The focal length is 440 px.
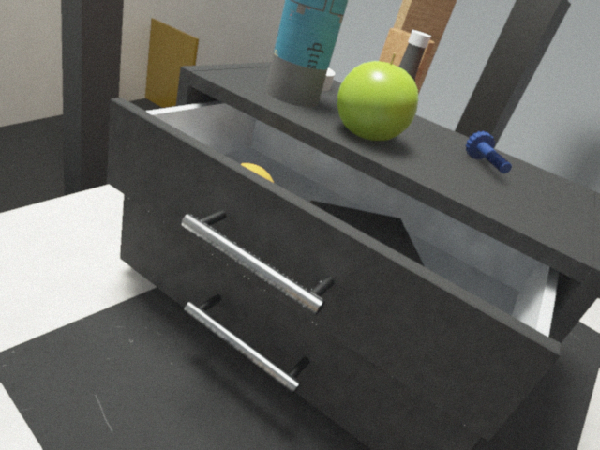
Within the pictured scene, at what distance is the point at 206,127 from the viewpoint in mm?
499

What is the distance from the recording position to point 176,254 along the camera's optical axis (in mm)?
441

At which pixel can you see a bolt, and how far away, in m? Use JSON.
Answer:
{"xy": [485, 149], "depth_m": 0.445}

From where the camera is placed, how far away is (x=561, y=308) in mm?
339

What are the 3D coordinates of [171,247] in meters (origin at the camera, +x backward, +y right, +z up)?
(-0.442, -0.130, -0.022)

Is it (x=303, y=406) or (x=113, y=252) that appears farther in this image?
(x=113, y=252)

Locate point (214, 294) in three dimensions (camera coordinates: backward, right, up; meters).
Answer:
(-0.430, -0.084, -0.068)

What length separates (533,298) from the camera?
362 millimetres

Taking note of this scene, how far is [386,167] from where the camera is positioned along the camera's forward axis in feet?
1.239

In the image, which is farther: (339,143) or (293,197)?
(339,143)

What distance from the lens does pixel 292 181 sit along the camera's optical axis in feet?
1.773

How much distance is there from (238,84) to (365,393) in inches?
12.94

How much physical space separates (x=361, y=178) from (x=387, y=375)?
246 mm

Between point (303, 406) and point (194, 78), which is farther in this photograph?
point (194, 78)

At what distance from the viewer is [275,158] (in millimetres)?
579

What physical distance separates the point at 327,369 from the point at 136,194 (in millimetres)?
237

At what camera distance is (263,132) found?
1.886 ft

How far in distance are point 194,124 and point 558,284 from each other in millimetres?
394
